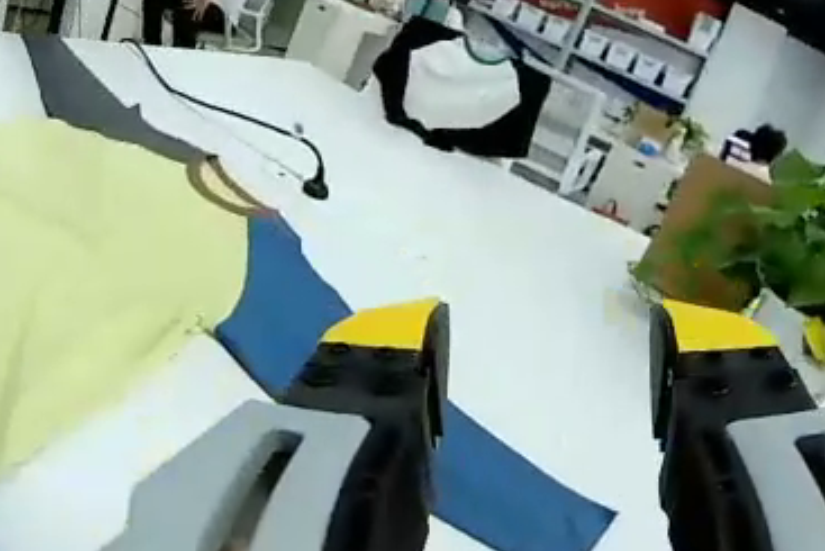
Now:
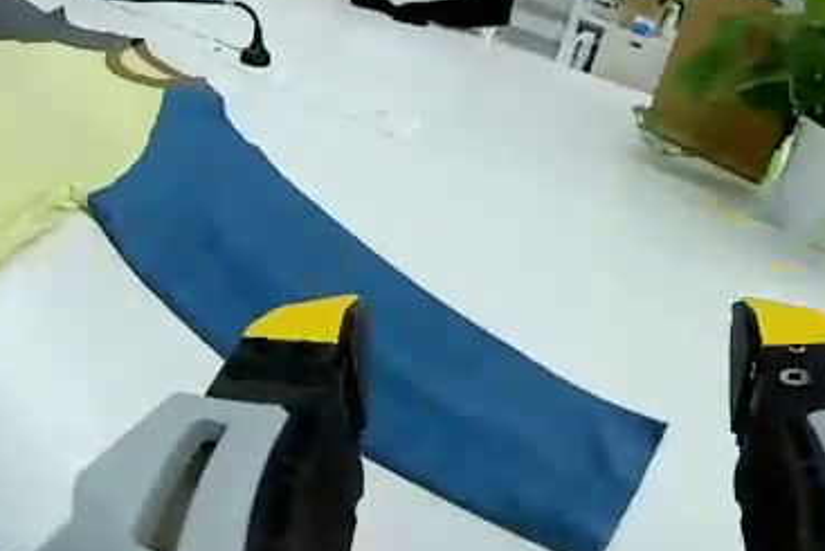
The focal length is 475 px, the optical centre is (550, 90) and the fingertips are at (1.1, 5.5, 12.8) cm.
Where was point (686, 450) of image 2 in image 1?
[627, 529]
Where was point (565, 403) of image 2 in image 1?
[548, 489]
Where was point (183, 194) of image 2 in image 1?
[286, 328]
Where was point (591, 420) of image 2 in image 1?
[566, 502]
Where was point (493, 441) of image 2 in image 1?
[503, 507]
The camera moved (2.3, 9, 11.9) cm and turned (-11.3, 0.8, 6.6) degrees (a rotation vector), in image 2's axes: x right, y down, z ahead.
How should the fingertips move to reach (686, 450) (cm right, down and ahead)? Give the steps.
In image 1: (627, 529)
Lens distortion: too large to triangulate
Depth by eye: about 17.3 cm
Right of the camera: about 6.6 cm
Down from the camera: about 17.4 cm
Offset = (right, down, depth) - fingertips = (6.6, 17.4, 17.3) - (1.1, 5.5, 12.8) = (5.5, 11.9, 4.5) cm
Between the fingers? no
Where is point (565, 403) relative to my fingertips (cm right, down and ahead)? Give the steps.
In image 1: (548, 489)
Lens distortion: too large to triangulate
Depth by eye: about 18.7 cm
Right of the camera: about 0.7 cm
Down from the camera: about 14.7 cm
Offset = (right, down, depth) - fingertips = (0.7, 14.7, 18.7) - (1.1, 5.5, 12.8) = (-0.4, 9.2, 5.9) cm
Between the fingers? no
